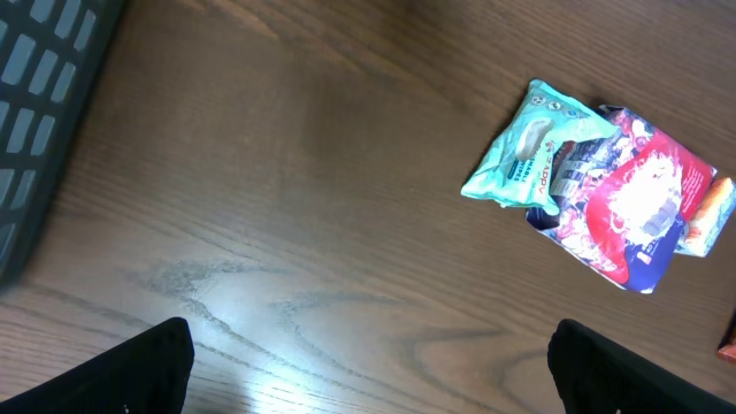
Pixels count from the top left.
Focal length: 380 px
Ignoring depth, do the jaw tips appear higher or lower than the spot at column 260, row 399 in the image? higher
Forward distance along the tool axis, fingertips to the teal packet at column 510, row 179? 8.8 inches
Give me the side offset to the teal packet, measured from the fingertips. 4.7 inches right
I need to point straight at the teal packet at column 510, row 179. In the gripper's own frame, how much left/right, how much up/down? 4.7 inches right; 1.8 inches down
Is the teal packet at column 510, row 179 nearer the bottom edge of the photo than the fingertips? no
